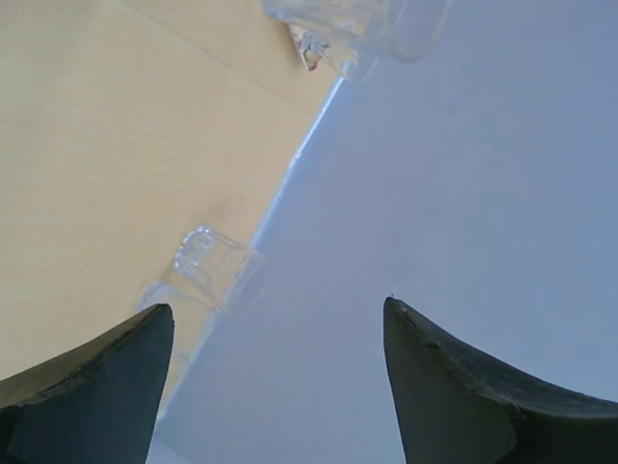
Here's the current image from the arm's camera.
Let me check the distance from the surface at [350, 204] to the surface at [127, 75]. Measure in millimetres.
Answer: Best guess: 425 mm.
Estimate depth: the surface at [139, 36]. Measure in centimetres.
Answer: Its depth is about 31.2 cm.
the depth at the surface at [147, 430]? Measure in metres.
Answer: Approximately 0.117 m.
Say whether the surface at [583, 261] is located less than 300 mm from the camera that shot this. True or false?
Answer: false
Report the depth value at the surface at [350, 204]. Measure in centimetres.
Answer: Approximately 69.8 cm.
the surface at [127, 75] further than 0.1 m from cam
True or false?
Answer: true
